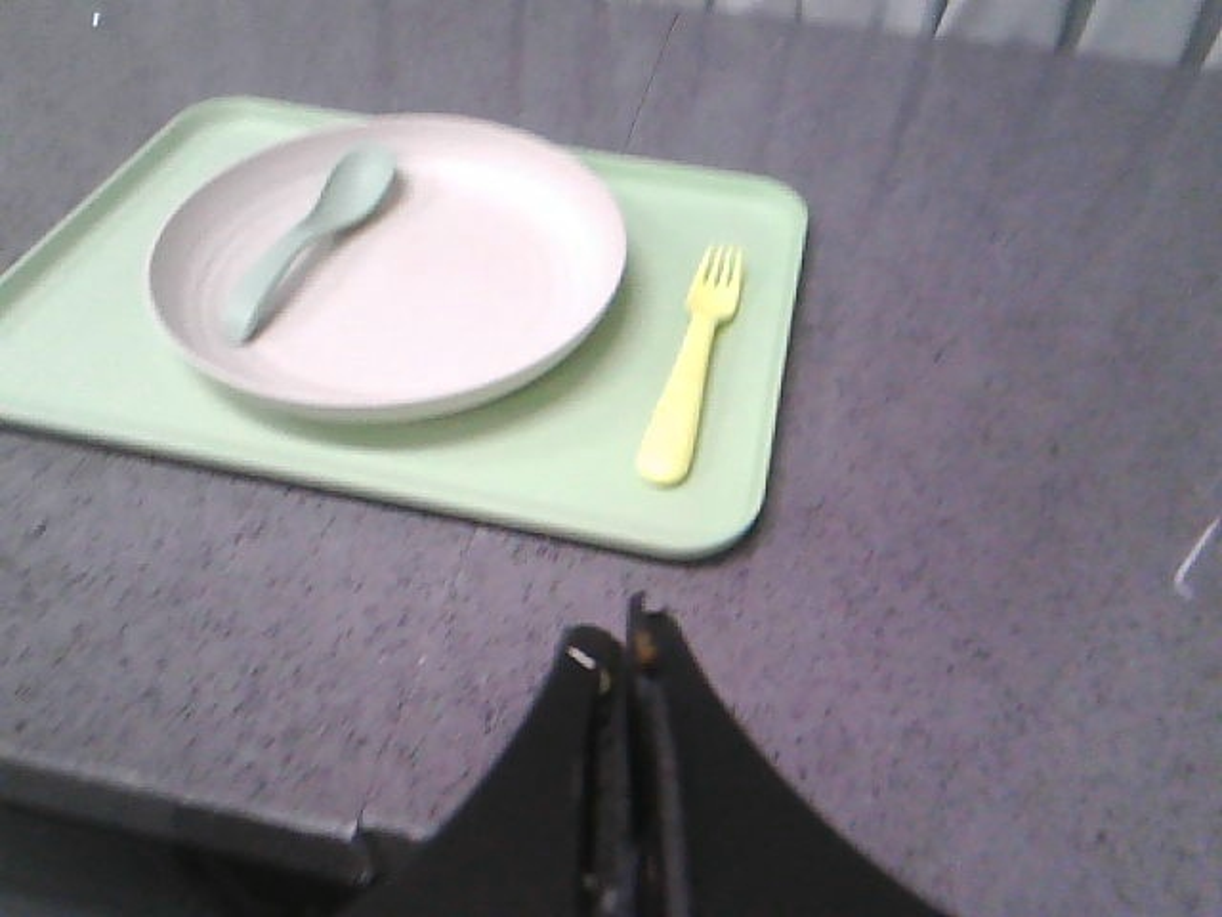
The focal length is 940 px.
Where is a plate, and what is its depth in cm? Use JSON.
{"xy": [485, 268], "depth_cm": 48.9}
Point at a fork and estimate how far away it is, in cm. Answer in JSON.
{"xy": [669, 444], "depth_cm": 40.4}
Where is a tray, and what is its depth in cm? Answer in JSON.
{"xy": [537, 459], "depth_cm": 40.1}
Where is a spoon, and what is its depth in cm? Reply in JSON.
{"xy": [363, 176], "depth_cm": 51.6}
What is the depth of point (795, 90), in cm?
64.5
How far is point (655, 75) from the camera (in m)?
0.654
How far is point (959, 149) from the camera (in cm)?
59.6
